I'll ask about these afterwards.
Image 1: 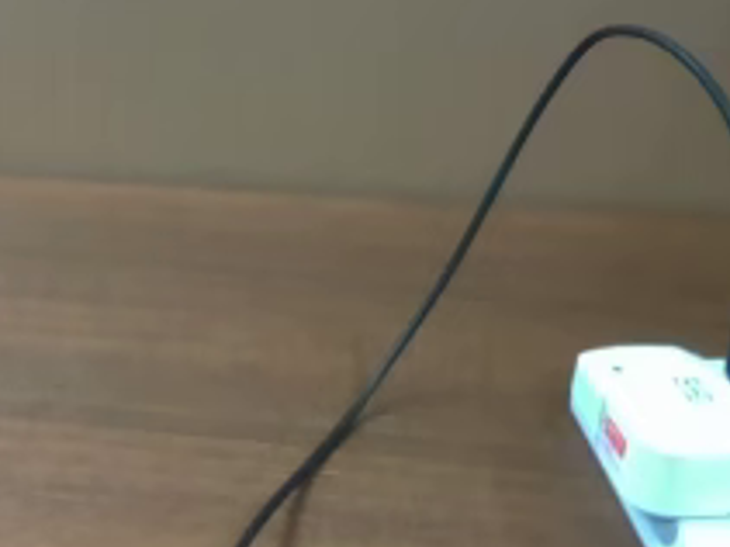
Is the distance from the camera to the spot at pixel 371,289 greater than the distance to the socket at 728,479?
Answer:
Yes.
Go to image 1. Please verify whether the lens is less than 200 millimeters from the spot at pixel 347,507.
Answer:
No.
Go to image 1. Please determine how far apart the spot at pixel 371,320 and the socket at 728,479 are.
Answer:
About 203 millimeters.
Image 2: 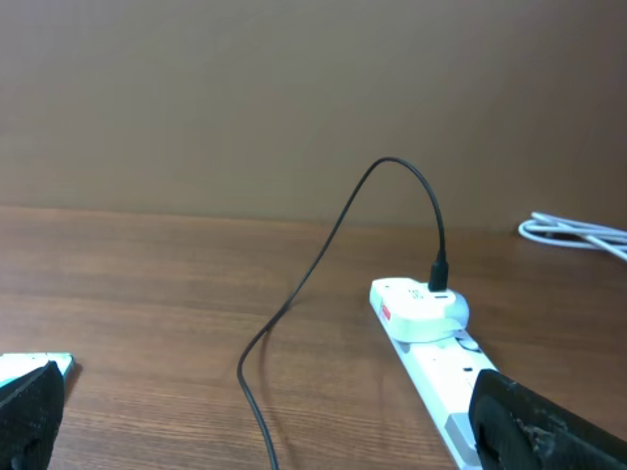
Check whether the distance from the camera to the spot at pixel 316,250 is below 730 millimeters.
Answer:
Yes.
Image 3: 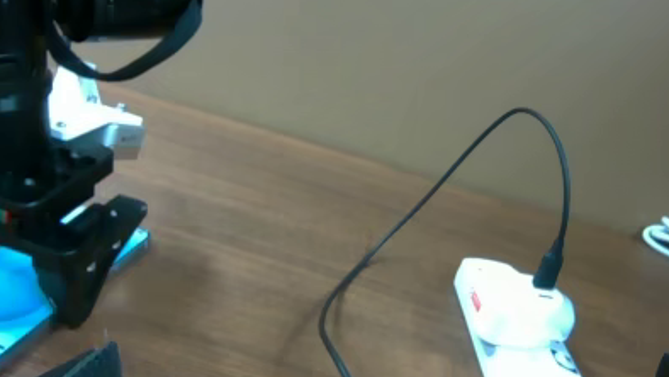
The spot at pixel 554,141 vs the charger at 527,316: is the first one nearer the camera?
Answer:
No.
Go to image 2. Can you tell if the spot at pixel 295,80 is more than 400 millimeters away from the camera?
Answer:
Yes.
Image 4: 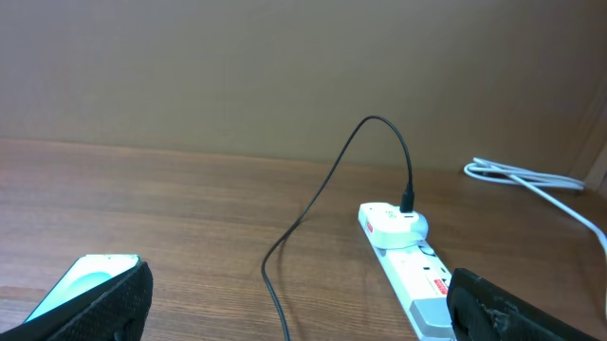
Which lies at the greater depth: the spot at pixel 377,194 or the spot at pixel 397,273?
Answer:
The spot at pixel 377,194.
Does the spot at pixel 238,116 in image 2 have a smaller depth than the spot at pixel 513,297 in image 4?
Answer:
No.
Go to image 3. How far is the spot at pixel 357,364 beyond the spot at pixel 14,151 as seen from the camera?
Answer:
About 87 millimeters.
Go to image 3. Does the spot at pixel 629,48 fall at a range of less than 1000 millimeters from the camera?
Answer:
Yes.
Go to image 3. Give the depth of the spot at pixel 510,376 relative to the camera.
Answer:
About 345 millimeters.
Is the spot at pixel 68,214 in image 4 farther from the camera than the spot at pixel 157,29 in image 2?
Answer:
No.
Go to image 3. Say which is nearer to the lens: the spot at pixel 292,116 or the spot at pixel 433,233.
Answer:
The spot at pixel 433,233.
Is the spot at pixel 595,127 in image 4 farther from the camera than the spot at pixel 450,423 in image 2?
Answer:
Yes.
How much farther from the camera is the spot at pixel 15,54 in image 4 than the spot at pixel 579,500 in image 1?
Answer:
173 millimeters.
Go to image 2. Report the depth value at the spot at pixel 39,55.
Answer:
About 533 millimeters.
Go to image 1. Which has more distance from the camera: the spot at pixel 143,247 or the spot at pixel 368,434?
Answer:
The spot at pixel 143,247.
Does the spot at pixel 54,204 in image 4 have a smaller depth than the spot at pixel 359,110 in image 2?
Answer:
Yes.
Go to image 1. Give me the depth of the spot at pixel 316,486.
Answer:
About 409 millimeters.
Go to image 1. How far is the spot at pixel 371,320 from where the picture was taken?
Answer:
About 518 millimeters.
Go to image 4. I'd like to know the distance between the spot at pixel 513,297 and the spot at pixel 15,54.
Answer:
About 825 millimeters.
